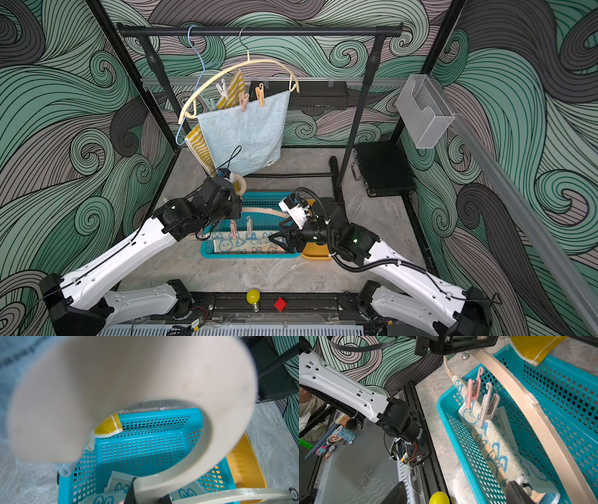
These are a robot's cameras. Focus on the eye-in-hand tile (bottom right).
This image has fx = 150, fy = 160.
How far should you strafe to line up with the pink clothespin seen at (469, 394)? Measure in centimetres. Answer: Best guess: 2.7cm to the right.
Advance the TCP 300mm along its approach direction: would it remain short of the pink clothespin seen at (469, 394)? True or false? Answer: False
